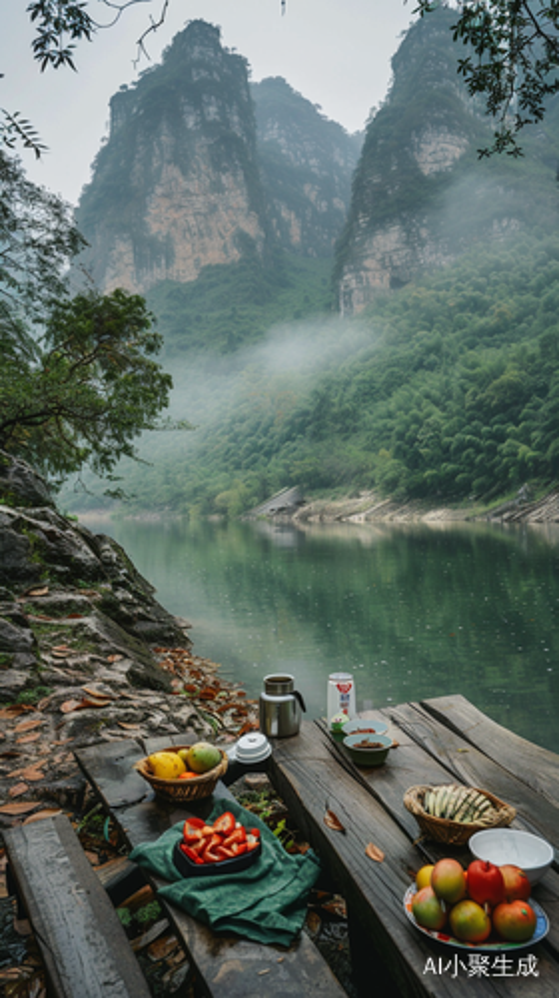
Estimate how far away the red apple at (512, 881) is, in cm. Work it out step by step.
Endpoints: (510, 864), (510, 901)
Real size ≈ 8.6 cm
Apparent size = 901 - 864 = 37 px
Focal length ≈ 580 px
Distance = focal length * real size / apparent size = 580 * 8.6 / 37 = 134.8 cm
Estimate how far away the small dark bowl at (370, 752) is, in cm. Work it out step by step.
Endpoints: (343, 745), (393, 745)
Real size ≈ 18.6 cm
Apparent size = 393 - 343 = 50 px
Distance = focal length * real size / apparent size = 580 * 18.6 / 50 = 215.8 cm
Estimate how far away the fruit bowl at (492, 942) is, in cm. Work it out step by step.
Endpoints: (404, 912), (549, 930)
Real size ≈ 32.2 cm
Apparent size = sqrt((549 - 404)^2 + (930 - 912)^2) = 146 px
Distance = focal length * real size / apparent size = 580 * 32.2 / 146 = 127.9 cm
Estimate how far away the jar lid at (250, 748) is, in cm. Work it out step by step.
Endpoints: (234, 748), (271, 748)
Real size ≈ 15.3 cm
Apparent size = 271 - 234 = 37 px
Distance = focal length * real size / apparent size = 580 * 15.3 / 37 = 239.8 cm
